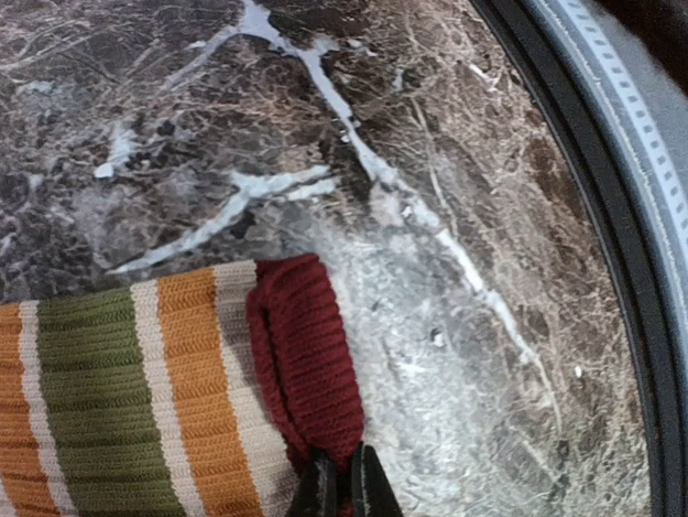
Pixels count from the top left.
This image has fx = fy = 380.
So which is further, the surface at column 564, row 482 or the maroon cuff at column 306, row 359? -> I'd go with the surface at column 564, row 482.
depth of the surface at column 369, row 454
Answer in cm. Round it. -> Somewhere near 8 centimeters.
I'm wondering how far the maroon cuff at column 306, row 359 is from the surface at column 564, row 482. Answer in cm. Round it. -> roughly 12 centimeters
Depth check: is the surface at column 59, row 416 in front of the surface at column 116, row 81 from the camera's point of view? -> Yep
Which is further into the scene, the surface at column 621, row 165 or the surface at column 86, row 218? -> The surface at column 621, row 165 is more distant.
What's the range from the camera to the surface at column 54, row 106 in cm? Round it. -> 9 centimeters from the camera.
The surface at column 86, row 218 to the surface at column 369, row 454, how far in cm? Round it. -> 10 centimeters
